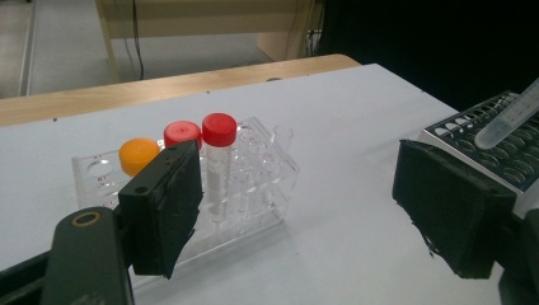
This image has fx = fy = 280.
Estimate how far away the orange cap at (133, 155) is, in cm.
14.3
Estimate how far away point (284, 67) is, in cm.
57.9
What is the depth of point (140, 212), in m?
0.064
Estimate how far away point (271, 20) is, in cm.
164.5
